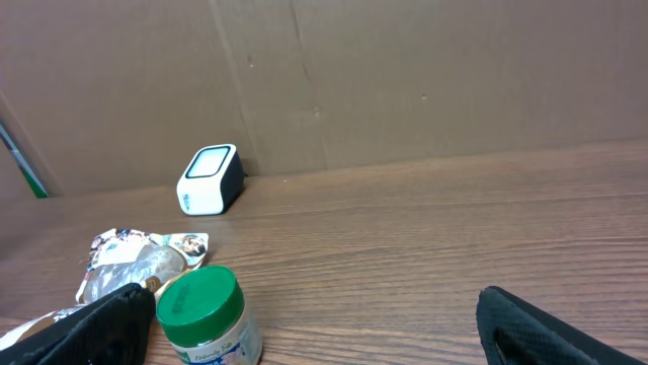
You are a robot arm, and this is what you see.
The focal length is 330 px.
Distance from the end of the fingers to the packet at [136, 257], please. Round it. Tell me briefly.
My estimate: 15 in.
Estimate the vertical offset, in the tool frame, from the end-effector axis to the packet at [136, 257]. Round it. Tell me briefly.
The gripper should go 7 in down.
